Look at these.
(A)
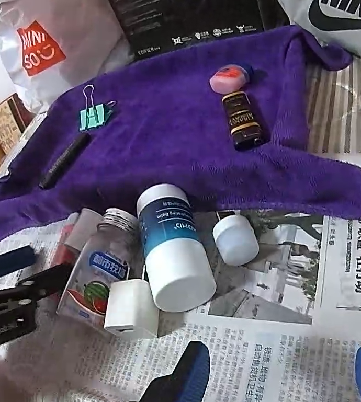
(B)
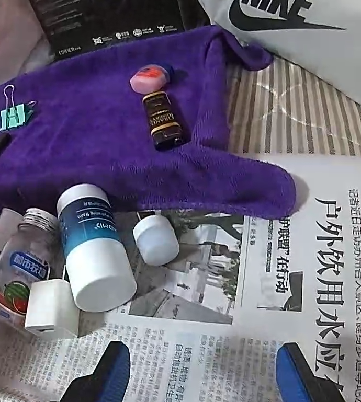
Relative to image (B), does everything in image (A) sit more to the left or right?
right

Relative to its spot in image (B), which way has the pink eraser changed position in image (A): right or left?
right

